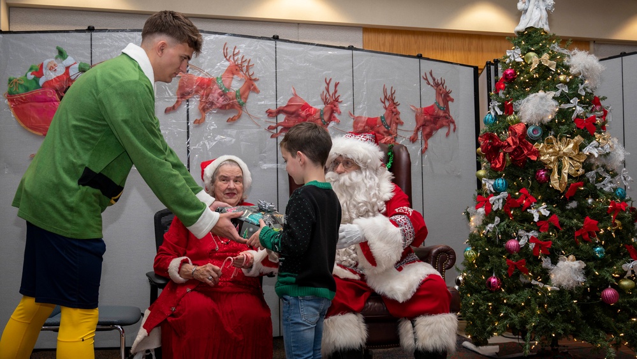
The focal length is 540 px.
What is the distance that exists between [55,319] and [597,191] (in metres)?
3.16

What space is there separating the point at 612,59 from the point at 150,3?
174 inches

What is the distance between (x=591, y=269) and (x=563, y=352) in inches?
30.8

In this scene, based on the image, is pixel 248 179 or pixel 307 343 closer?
pixel 307 343

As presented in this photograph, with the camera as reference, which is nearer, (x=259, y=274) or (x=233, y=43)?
(x=259, y=274)

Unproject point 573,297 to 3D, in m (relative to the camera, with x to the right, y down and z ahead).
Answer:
(1.53, 0.70, 3.21)

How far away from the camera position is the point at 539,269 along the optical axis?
128 inches

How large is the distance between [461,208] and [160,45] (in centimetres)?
332

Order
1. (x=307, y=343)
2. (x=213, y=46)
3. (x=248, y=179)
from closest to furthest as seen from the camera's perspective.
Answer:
1. (x=307, y=343)
2. (x=248, y=179)
3. (x=213, y=46)

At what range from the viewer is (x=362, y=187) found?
9.91 feet

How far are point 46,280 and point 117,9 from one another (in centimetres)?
403

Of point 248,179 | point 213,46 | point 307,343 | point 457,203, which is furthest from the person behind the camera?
point 457,203

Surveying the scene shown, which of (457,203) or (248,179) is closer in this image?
(248,179)

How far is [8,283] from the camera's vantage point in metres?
3.65

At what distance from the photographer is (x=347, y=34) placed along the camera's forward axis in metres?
5.82

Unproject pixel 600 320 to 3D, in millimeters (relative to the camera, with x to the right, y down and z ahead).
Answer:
(1678, 839, 3188)

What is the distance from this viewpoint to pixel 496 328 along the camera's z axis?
3236mm

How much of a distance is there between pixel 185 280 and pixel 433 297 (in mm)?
1273

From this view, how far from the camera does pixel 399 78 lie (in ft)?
14.7

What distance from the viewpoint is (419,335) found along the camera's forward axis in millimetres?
2645

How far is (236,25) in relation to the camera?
5.54 m

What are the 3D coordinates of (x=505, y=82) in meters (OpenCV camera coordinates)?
(1.27, -0.66, 3.63)

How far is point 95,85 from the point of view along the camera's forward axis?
6.30 feet
